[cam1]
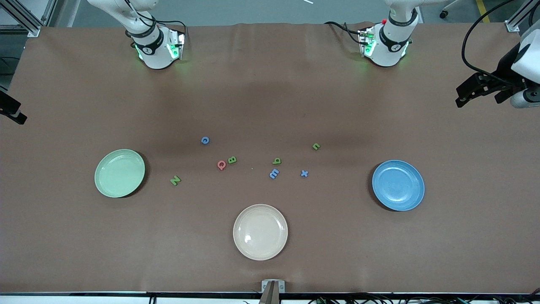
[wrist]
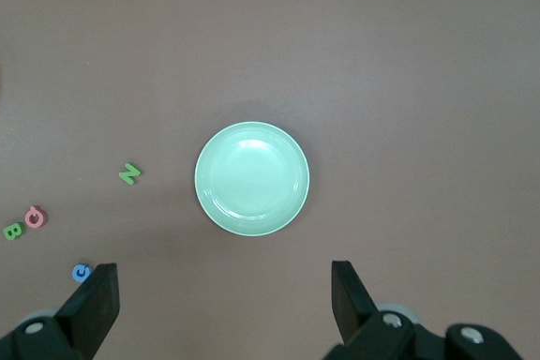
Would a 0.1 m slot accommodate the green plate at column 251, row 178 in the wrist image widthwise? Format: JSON {"value": false}
